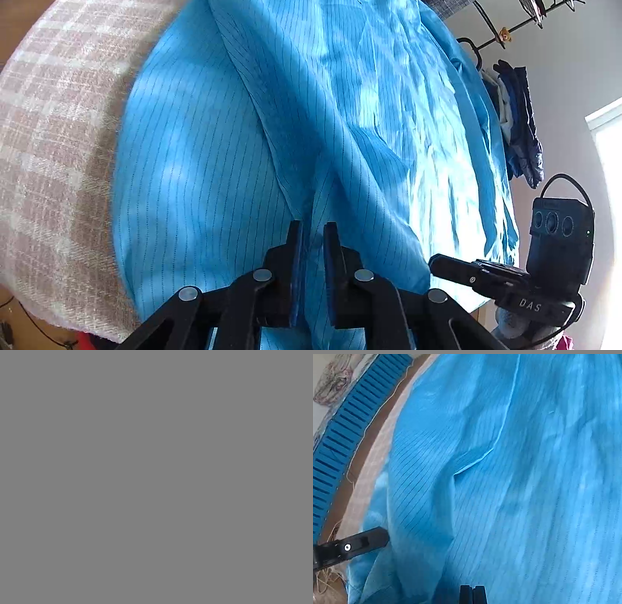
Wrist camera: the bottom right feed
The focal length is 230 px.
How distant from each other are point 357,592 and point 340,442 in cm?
161.9

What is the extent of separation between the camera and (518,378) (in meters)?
0.220

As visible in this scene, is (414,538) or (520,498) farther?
(414,538)

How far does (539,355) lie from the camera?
215 millimetres

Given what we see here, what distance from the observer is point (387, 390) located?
177.4 centimetres

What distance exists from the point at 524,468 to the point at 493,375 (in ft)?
0.517

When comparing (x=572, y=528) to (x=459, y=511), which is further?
(x=459, y=511)

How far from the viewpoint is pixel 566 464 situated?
13.3 cm

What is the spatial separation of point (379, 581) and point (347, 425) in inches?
66.79

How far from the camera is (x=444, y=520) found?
6.95 inches

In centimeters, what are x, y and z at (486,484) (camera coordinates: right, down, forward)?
(1.5, 0.4, 17.3)

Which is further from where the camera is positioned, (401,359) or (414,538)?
(401,359)

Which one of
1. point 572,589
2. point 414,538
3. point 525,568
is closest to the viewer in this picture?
point 572,589

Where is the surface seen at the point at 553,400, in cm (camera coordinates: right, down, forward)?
(6.8, -6.7, 16.9)

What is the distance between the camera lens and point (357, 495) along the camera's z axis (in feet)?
1.334

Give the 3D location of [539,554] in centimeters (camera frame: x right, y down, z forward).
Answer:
(4.0, 4.1, 11.8)

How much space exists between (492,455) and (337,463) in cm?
163.5

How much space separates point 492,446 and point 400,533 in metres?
0.103

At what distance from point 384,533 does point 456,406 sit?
0.553ft

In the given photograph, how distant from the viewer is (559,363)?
187mm

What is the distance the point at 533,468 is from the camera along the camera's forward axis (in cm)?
14.7

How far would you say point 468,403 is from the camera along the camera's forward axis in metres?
0.259

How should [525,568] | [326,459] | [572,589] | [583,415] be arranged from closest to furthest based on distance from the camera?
[572,589] → [525,568] → [583,415] → [326,459]
